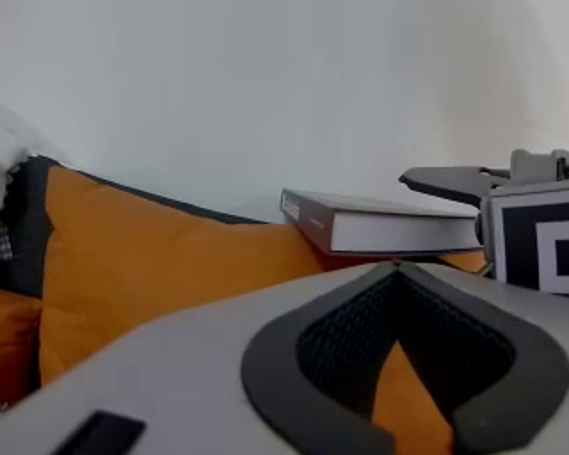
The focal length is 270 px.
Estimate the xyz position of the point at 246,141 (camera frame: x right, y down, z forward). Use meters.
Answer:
(-0.060, -0.122, 0.400)

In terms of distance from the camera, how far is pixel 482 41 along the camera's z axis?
321mm

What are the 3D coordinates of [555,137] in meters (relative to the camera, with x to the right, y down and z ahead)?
(0.614, -0.166, 0.385)

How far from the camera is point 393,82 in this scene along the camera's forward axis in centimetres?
36.1

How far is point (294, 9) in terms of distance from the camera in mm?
328

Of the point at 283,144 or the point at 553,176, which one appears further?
the point at 283,144

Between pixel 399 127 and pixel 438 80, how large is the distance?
11.6cm

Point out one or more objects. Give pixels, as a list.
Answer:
- book (370, 217)

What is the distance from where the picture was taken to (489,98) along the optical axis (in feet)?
1.187

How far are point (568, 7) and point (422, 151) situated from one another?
617mm

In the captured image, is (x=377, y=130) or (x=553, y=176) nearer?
(x=553, y=176)

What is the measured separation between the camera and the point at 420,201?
429 mm

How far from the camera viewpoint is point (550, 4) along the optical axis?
0.856ft

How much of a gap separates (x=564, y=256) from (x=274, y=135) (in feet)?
1.240

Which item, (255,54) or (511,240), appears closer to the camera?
(511,240)

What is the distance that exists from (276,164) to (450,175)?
273 millimetres

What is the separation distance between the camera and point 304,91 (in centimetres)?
37.2

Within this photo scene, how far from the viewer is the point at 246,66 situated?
0.363 m
